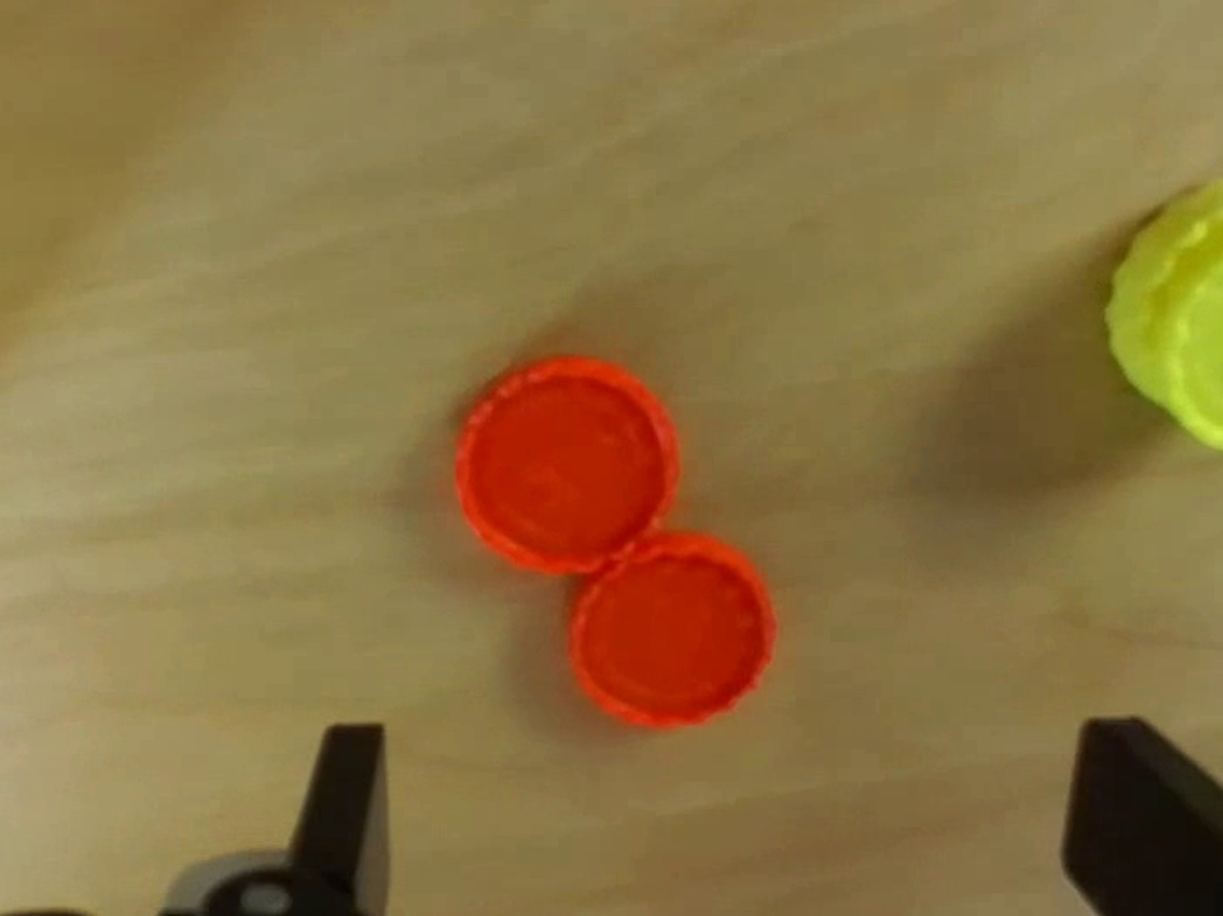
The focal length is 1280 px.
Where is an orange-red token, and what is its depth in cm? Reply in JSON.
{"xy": [670, 641], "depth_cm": 19.6}
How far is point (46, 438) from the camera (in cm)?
18.4
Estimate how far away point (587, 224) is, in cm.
17.2
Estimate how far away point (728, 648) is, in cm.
19.8
